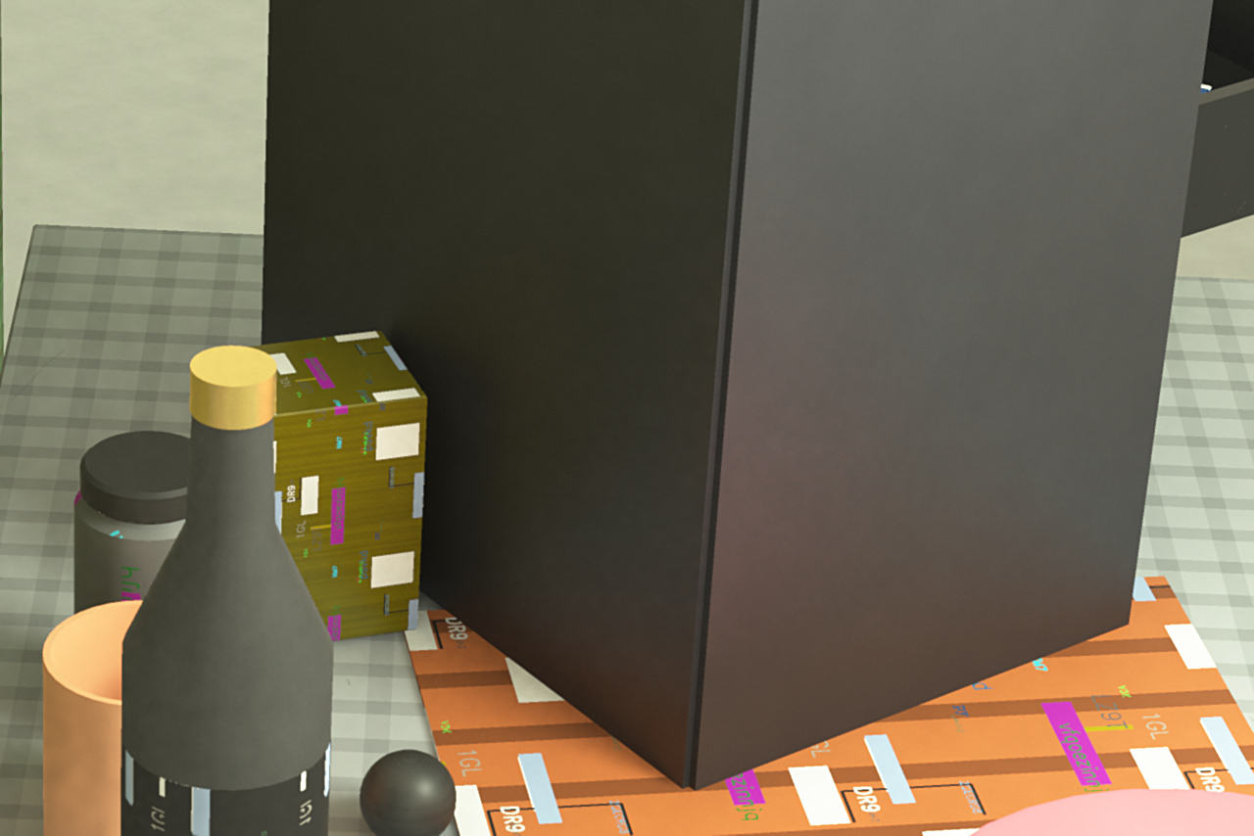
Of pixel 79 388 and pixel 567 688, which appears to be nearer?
pixel 567 688

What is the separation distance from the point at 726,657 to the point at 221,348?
36.4 cm

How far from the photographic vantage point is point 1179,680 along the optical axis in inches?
76.97

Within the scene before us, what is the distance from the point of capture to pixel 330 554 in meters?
1.918

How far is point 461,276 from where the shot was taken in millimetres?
1889

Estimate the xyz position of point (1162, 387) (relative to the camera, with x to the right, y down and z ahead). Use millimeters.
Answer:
(267, -15, 2204)

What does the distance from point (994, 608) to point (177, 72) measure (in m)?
2.242

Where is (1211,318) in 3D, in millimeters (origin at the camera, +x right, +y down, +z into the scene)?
(301, -51, 2274)

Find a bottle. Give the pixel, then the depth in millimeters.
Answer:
(227, 641), 1550 millimeters

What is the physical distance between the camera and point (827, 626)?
186.3 centimetres

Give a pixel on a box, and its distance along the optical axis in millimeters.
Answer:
(351,479), 1903 millimeters

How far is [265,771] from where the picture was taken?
1570 mm

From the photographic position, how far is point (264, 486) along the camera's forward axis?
154.3 centimetres

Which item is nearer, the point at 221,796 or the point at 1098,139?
the point at 221,796

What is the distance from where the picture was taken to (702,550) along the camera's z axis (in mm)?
1800

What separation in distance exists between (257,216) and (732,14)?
2147 mm

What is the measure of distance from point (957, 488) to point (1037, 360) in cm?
6.4

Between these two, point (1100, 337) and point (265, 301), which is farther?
point (265, 301)

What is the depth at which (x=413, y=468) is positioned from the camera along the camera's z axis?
6.274 feet
